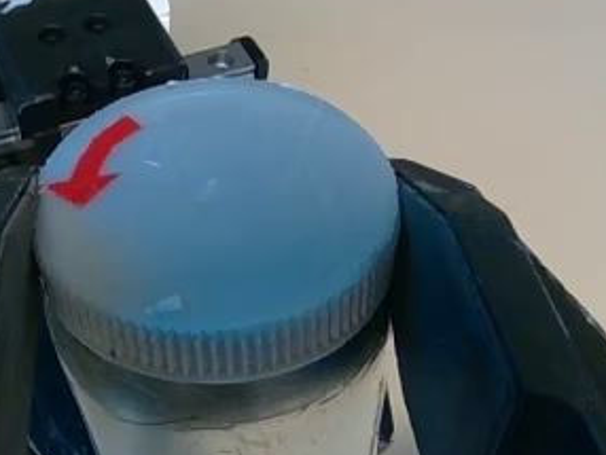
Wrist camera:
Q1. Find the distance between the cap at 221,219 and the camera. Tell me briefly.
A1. About 4.1 in from the camera.

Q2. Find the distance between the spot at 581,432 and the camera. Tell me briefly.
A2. About 3.3 in.

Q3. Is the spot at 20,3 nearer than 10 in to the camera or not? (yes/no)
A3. yes

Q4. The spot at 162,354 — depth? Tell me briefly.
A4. Roughly 3.7 in.

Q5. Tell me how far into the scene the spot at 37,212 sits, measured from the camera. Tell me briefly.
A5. Somewhere near 4.2 in.

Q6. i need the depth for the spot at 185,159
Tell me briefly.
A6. Roughly 4.4 in.

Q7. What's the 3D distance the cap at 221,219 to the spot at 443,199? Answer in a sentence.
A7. My estimate is 1.1 in.

